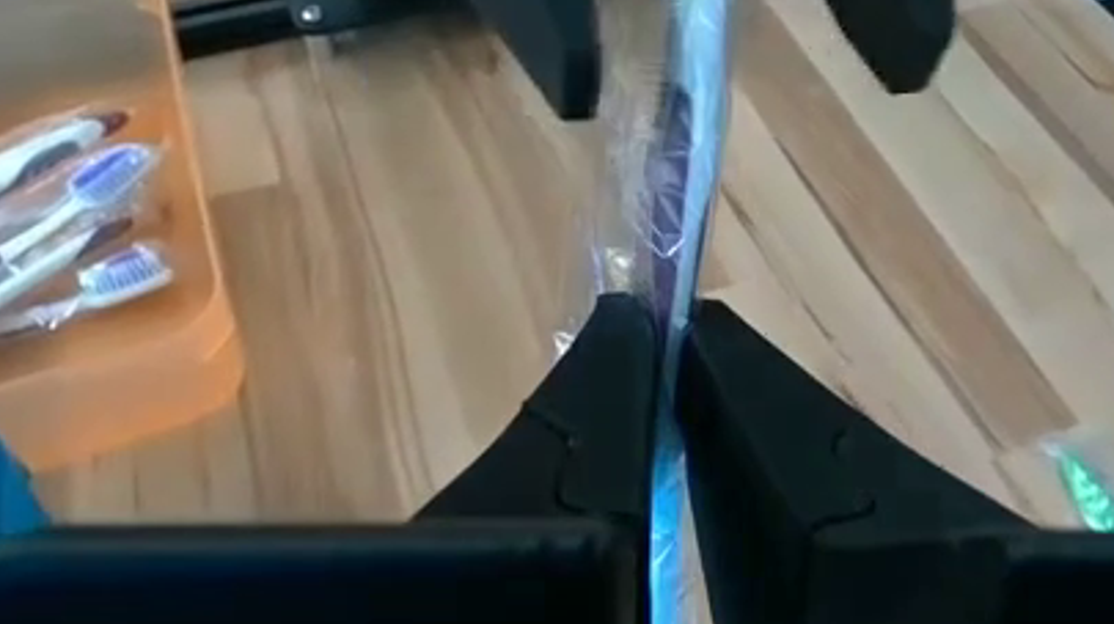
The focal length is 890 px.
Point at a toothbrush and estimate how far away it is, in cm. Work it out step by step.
Location: (133, 273)
Endpoints: (0, 339), (162, 258)
Size in pixels = sqrt((162 - 0)**2 + (339 - 258)**2) = 181 px
Real size ~ 6.5 cm
Distance = focal length * real size / size in pixels = 890 * 6.5 / 181 = 32.0 cm
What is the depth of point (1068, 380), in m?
0.352
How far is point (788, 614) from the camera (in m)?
0.065
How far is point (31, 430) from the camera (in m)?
0.282
